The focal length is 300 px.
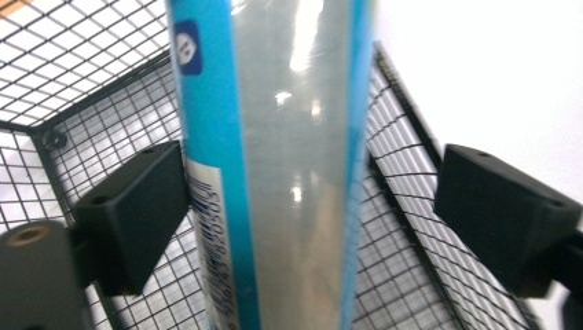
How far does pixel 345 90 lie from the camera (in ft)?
0.250

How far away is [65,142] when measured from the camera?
0.217 m

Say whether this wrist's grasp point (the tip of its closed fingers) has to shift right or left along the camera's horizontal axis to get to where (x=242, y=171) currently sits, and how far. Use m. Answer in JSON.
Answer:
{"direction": "left", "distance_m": 0.023}

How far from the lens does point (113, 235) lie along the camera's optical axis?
0.204 ft

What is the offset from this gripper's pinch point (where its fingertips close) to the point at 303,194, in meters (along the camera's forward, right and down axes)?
(-0.034, -0.007, 0.001)

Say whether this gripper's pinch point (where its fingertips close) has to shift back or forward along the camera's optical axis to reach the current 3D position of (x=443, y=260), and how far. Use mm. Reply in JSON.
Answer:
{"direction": "forward", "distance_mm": 85}

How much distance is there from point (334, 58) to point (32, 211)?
24.7 centimetres

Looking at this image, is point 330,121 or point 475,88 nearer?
point 330,121

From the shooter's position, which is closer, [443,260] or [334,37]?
[334,37]

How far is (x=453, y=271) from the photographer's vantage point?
19.4 cm

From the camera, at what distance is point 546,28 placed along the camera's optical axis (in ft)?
0.645

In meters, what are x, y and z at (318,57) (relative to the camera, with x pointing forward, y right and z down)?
(0.071, 0.007, -0.026)

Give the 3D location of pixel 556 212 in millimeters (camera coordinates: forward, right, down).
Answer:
(60, 54, 10)

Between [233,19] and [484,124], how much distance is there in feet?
0.623

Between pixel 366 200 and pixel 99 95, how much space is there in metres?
0.207

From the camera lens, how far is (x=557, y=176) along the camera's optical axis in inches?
7.49

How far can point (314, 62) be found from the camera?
0.071 m

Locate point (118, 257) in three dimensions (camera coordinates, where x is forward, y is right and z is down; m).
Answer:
(0.064, -0.037, 0.020)

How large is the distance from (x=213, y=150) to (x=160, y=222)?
0.076 ft

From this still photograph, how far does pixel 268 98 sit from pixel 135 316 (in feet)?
0.694

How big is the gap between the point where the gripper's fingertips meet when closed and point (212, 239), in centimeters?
4.5

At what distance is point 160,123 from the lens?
0.702 ft

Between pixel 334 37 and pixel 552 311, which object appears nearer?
pixel 334 37

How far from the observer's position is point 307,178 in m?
0.077

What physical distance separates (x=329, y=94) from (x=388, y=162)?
14.5cm
